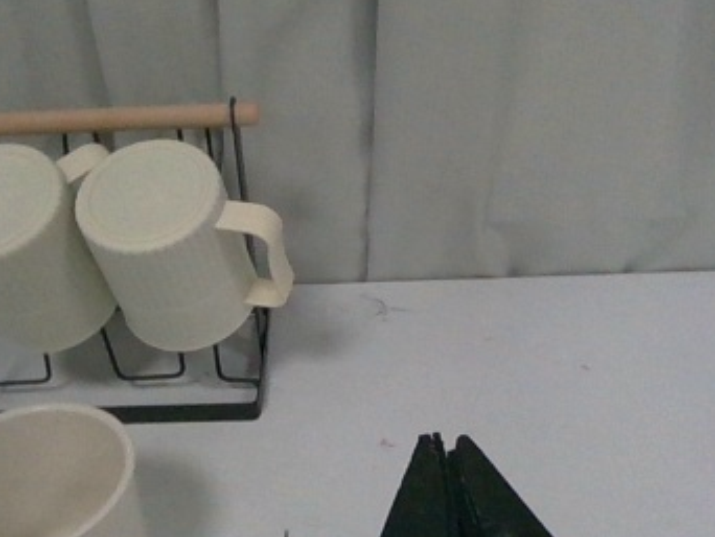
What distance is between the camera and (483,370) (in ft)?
1.80

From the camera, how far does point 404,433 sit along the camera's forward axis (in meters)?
0.50

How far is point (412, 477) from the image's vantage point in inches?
3.49

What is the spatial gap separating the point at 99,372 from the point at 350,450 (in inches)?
6.91

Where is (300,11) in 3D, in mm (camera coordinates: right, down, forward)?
(-34, -154, 495)

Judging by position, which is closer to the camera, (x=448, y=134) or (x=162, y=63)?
(x=162, y=63)

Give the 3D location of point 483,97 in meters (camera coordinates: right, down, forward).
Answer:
(0.080, -0.109, 0.529)

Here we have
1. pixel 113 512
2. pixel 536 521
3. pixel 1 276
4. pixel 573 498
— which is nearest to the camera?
pixel 536 521

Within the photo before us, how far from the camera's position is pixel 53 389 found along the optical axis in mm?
527

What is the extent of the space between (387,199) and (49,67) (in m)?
0.24

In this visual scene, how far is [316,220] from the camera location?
597mm

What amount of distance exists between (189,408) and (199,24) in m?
0.23

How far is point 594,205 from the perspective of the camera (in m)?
0.60

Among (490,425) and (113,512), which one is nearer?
(113,512)

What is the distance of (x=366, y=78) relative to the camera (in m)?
0.53

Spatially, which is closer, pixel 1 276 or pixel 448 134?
pixel 1 276

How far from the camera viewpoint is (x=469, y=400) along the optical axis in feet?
1.72

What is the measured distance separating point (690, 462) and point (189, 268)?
303 millimetres

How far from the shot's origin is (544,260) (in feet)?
2.09

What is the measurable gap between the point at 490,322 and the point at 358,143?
6.31 inches

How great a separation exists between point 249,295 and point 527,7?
0.24 m

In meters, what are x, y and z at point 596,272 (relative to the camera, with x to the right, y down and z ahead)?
(0.185, 0.003, 0.649)

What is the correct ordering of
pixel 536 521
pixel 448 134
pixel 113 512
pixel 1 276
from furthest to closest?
pixel 448 134 > pixel 1 276 > pixel 113 512 > pixel 536 521
